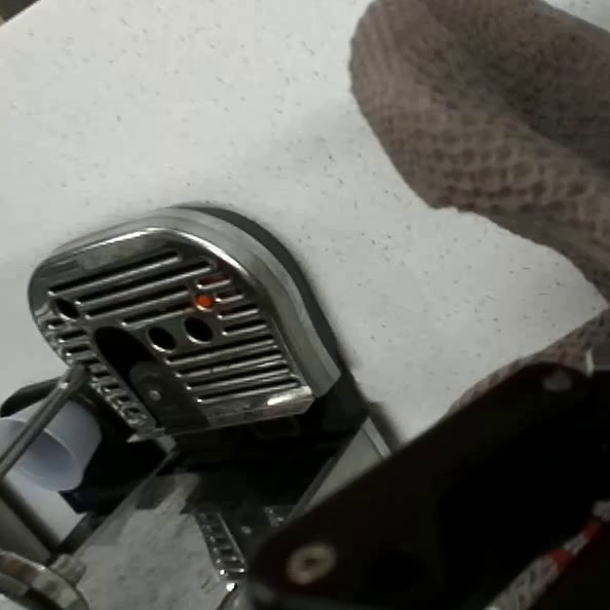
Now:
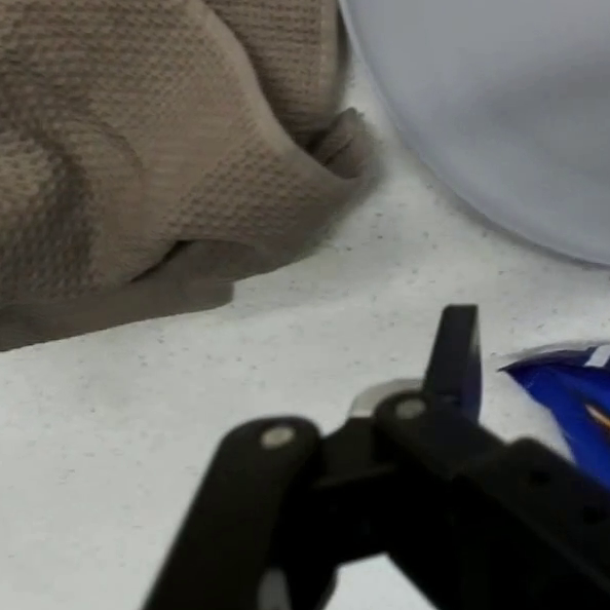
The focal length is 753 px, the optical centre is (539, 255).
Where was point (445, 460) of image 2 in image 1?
on the gripper
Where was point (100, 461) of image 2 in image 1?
hidden
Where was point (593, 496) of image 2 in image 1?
on the gripper
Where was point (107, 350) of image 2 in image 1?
out of view
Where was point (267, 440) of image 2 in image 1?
on the gripper
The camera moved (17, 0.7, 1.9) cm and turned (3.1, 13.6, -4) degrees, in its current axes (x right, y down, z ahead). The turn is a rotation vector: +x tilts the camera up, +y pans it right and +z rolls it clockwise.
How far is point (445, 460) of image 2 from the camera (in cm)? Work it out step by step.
In image 1: it moves with the camera, so can't triangulate
Estimated depth ≈ 10.1 cm
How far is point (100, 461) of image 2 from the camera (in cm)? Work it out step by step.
In image 1: hidden, so can't triangulate
Estimated depth ≈ 43.4 cm
